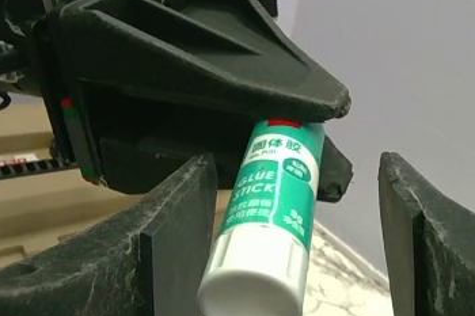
**Tell me the gap between the fingertips and the green-and-white glue stick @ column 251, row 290. Round it. Tell me briefly.**
approx 6 centimetres

**How far is the green label @ column 278, row 175 from me, looking through this camera? Round it. Tell me briefly.**
12 centimetres or so.

